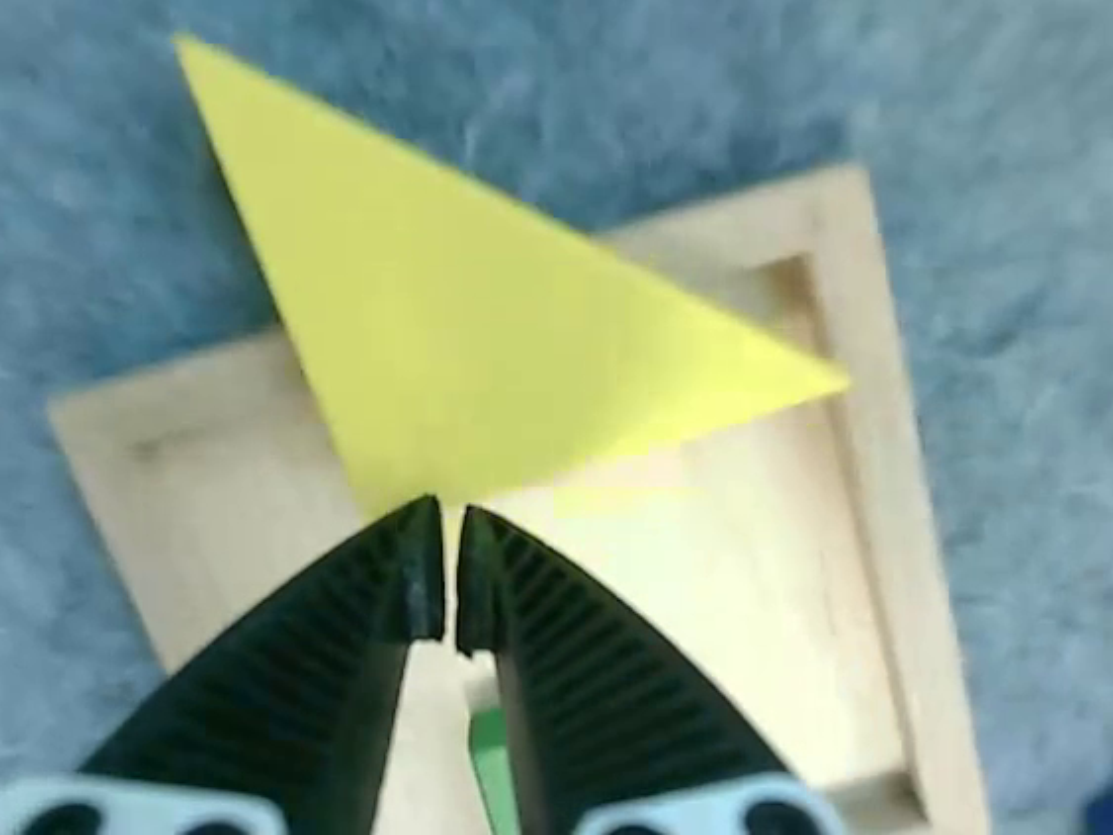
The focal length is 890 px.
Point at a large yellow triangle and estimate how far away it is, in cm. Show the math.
Position in the image: (453, 331)
Opposite edges: (362, 503), (517, 200)
Size in pixels = √((517 - 362)² + (503 - 200)²) = 340 px
Real size ≈ 4.9 cm
Distance = focal length × real size / size in pixels = 890 × 4.9 / 340 = 12.8 cm
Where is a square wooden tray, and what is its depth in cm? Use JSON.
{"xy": [896, 481], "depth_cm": 13.3}
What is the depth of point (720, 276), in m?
0.125
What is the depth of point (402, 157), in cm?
12.1
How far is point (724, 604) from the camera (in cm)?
14.4
